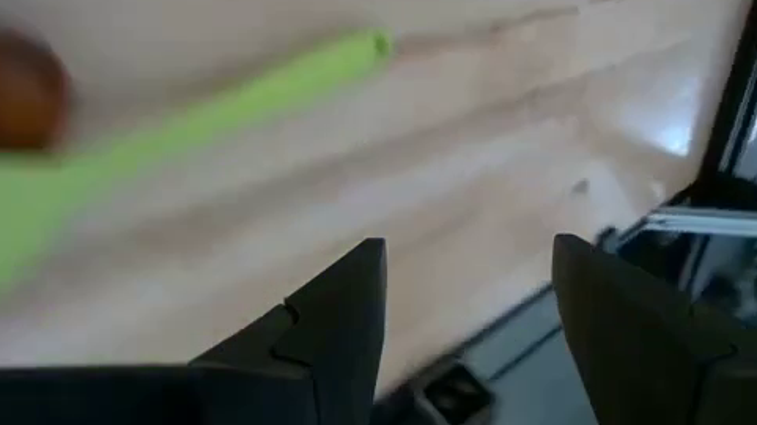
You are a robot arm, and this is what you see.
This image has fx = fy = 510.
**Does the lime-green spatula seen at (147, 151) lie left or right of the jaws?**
Left

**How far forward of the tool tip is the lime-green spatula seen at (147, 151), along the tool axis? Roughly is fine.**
6 cm

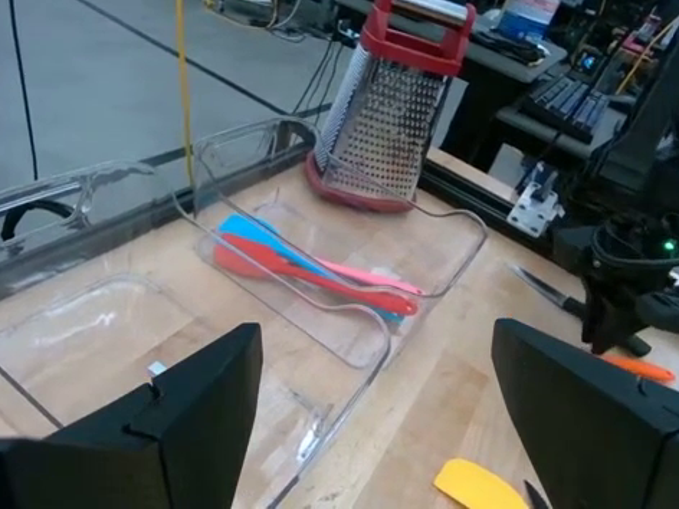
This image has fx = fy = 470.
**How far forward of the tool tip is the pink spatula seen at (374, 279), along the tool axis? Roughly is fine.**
36 cm

